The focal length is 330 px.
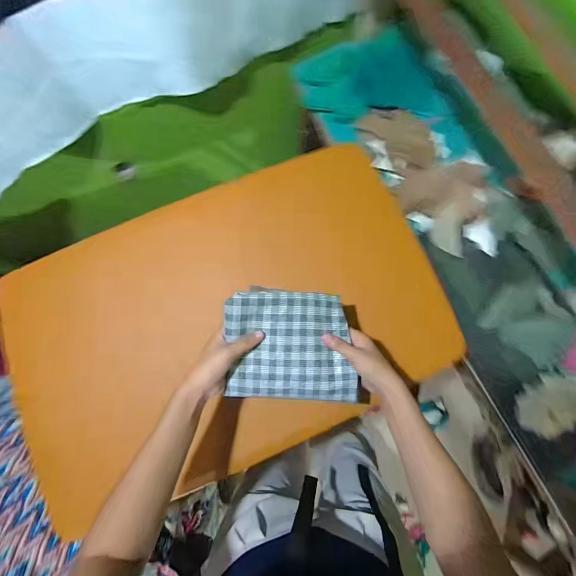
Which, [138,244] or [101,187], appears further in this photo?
[101,187]

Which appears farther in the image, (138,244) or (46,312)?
(138,244)

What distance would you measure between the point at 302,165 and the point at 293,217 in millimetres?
123

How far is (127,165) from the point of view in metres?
1.038

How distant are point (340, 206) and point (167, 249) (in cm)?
41.8

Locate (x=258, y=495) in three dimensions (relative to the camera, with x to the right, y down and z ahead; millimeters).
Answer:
(-50, 360, 556)

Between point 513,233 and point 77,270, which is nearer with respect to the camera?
point 77,270

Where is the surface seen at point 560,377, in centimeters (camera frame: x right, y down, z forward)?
(54.6, 18.0, 63.9)

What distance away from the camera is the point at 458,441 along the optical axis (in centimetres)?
118.8

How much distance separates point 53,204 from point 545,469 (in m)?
1.320

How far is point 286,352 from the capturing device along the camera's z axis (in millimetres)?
447

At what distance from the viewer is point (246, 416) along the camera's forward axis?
550 mm

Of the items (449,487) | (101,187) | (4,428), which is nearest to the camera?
(449,487)

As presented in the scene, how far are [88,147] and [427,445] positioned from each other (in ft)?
3.413

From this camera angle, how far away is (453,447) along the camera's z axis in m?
1.210

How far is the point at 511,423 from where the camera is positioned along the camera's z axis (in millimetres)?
627

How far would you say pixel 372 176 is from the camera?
767 mm

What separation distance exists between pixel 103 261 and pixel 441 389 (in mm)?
1182

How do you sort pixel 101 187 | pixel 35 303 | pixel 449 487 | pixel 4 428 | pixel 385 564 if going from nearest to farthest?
pixel 449 487 < pixel 385 564 < pixel 35 303 < pixel 4 428 < pixel 101 187

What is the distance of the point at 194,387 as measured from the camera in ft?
1.331

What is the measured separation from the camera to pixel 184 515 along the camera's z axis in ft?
2.413

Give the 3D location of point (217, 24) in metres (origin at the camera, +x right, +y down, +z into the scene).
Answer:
(-0.141, -0.525, 0.677)

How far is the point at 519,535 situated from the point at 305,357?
133.0 centimetres
